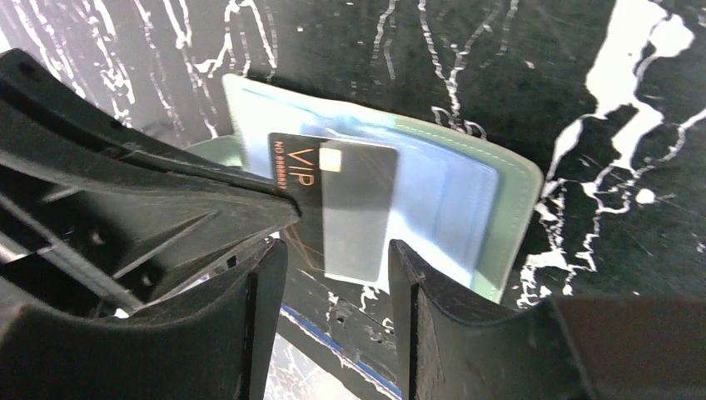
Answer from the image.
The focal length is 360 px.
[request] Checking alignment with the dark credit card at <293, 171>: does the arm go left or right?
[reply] left
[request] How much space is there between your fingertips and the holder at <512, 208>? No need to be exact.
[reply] 7 cm
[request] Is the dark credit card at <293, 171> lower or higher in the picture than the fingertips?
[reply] higher
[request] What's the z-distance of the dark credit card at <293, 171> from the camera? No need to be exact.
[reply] 16 cm
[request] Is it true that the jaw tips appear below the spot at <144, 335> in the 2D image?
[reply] no
